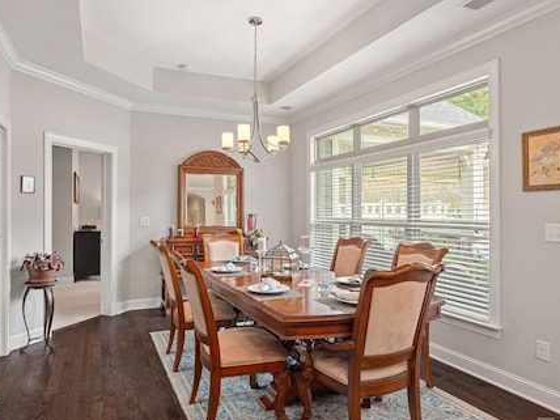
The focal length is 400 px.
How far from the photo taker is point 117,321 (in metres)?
4.61

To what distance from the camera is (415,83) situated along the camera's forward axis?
388cm

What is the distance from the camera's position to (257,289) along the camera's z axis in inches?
97.1

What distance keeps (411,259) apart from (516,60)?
5.33 ft

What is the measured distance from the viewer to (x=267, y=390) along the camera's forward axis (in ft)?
8.73

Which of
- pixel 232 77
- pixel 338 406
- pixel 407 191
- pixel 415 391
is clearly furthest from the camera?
pixel 232 77

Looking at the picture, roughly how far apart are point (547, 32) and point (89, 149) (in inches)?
174

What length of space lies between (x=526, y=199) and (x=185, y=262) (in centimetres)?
242

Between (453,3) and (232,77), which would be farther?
(232,77)

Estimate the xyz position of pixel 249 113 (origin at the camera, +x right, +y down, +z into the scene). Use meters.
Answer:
(-0.46, -1.40, 5.74)

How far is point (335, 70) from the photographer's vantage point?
13.5ft

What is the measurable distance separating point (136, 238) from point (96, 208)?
11.0ft

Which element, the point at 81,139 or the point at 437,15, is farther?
the point at 81,139

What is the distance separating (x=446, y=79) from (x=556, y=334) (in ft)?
7.03

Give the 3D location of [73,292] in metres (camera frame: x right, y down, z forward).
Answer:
(-3.38, 1.35, 6.25)

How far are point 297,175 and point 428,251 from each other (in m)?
3.17

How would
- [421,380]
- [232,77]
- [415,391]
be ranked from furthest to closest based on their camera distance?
1. [232,77]
2. [421,380]
3. [415,391]

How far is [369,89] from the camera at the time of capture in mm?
4483

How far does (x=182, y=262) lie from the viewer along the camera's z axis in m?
2.35

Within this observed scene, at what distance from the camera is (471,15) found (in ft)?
9.96

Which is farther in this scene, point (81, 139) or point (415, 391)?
point (81, 139)

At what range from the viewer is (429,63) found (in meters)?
3.71

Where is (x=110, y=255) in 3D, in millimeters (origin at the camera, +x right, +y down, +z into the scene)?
(-2138, 576, 4842)
